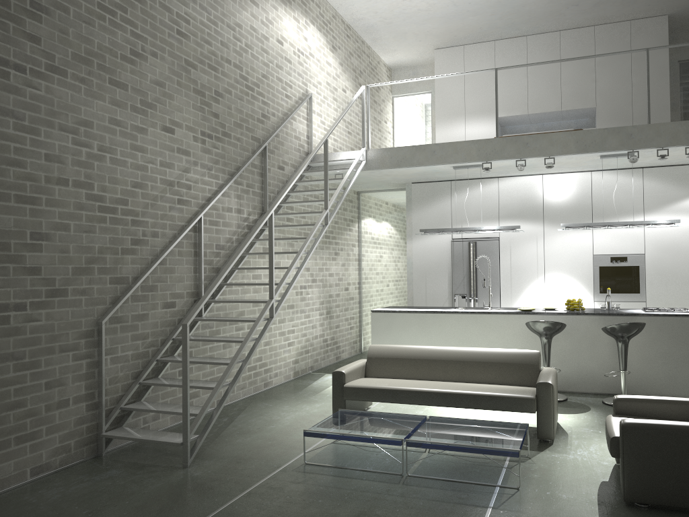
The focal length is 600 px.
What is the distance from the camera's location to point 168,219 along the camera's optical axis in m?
5.94

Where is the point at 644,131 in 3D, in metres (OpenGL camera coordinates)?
(3.73, 1.58, -7.41)

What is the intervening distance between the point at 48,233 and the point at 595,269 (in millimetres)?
7479

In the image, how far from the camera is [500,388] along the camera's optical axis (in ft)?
18.1

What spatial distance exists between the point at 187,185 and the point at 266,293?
2.06 metres

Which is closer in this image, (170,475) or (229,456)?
(170,475)

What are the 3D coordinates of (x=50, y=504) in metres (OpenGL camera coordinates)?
(-1.95, -1.63, -3.96)

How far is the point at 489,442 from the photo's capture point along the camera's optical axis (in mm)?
4353

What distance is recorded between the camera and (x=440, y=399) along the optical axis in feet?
18.0

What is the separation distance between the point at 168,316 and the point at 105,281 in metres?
0.91

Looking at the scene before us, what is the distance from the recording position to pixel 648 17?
421 inches

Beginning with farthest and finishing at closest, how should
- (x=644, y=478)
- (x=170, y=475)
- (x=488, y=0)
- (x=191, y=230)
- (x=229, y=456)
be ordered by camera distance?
1. (x=488, y=0)
2. (x=191, y=230)
3. (x=229, y=456)
4. (x=170, y=475)
5. (x=644, y=478)

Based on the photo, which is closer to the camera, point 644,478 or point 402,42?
point 644,478

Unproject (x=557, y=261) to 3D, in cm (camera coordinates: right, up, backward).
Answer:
(327, -5, -918)

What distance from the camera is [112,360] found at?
519 centimetres

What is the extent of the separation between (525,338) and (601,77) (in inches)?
238

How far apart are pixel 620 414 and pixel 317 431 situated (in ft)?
7.59

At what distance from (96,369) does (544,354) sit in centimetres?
485

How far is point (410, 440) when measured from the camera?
4.41 metres

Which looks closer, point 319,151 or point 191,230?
point 191,230

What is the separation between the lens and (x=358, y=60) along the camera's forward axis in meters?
11.3

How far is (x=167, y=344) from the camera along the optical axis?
5.79 metres

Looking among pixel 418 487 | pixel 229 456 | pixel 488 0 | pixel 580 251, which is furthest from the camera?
pixel 488 0
